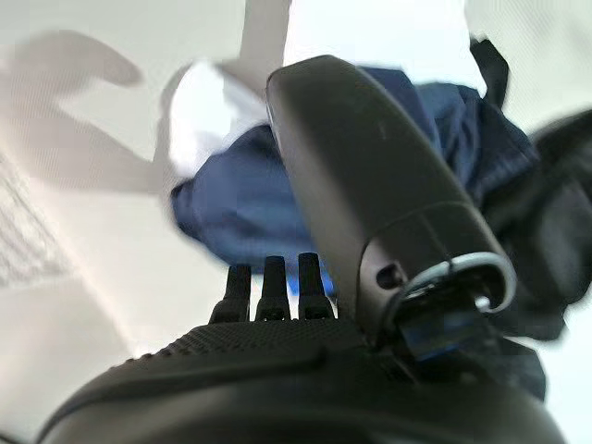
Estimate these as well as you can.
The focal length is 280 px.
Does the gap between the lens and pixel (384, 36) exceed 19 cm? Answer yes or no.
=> yes
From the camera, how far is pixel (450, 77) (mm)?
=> 270 mm
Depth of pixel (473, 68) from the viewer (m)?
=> 0.270 m
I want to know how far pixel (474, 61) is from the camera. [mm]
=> 268 mm
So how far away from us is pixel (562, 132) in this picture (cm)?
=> 29.2 cm
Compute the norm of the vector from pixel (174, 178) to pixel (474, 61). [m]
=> 0.342 m
